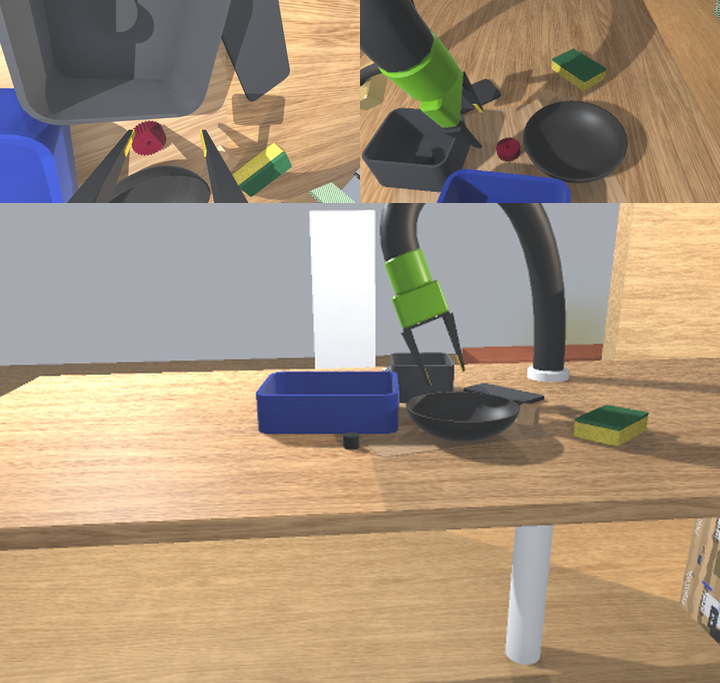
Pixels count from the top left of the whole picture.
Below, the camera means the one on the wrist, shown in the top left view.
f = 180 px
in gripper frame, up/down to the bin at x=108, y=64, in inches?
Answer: Up 2.4 inches.
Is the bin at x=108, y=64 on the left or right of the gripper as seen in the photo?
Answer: Left.
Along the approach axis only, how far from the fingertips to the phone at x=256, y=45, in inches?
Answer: 2.9 inches.
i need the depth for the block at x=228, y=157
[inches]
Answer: 11.2 inches.
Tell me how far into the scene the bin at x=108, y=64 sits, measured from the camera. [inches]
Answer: 6.8 inches.
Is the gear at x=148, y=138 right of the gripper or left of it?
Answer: Left.
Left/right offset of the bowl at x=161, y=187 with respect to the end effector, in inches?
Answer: Left 0.7 inches.
